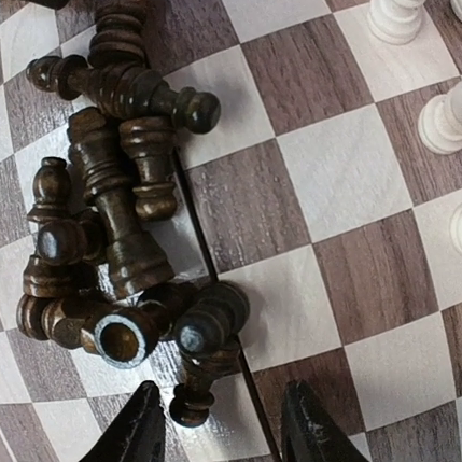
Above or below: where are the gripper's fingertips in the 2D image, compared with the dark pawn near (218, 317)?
below
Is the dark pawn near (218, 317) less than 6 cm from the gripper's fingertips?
yes
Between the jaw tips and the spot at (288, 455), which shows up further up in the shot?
the jaw tips
